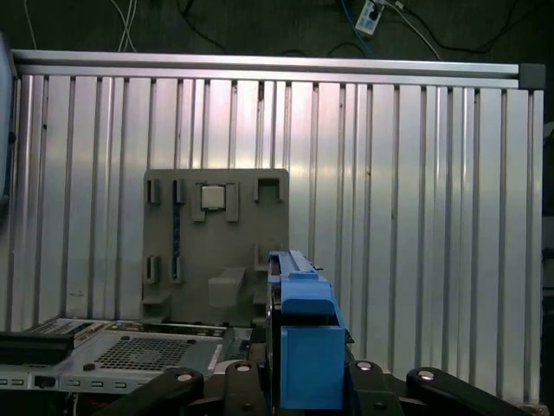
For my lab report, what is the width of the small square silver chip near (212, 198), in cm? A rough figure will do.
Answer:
3
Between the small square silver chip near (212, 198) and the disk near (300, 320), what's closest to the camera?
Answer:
disk
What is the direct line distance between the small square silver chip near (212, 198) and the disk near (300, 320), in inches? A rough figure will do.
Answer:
15
